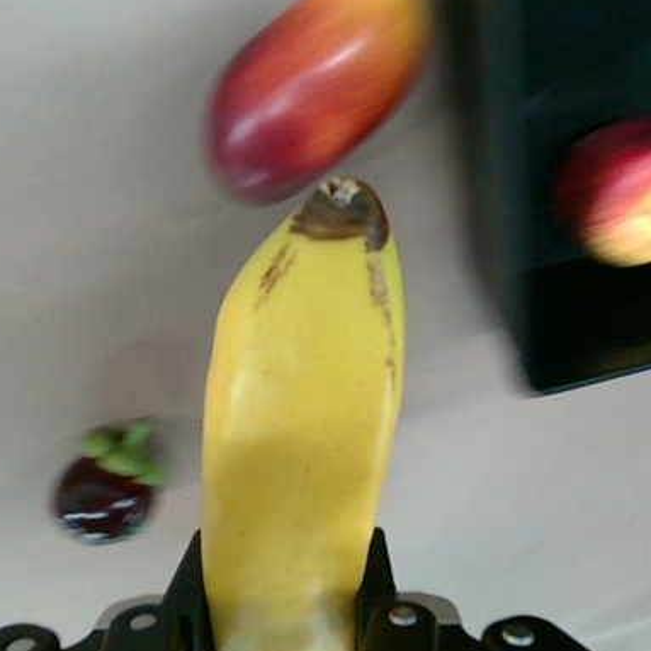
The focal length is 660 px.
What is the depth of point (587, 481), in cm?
50.7
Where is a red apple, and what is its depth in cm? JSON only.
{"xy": [645, 189], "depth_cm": 30.9}
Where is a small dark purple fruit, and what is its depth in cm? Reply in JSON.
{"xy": [106, 495], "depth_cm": 38.3}
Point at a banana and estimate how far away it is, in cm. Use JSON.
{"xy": [310, 342], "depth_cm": 11.1}
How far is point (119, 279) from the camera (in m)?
0.362
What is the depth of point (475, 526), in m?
0.516
